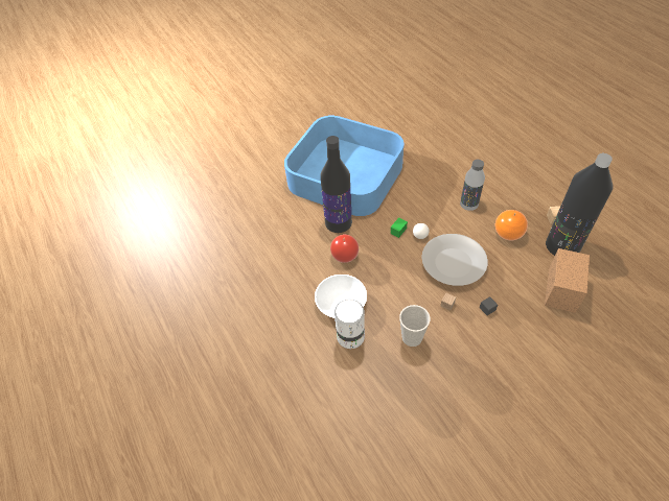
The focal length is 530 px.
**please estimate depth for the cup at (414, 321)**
1.23 m

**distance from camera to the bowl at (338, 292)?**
1.33 m

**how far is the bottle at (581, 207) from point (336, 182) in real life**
0.58 m

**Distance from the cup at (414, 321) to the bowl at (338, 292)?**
0.21 m

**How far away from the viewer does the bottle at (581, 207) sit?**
1.21 m

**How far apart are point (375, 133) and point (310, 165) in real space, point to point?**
0.22 m

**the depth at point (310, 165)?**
1.62 m

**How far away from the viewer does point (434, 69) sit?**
1.89 m

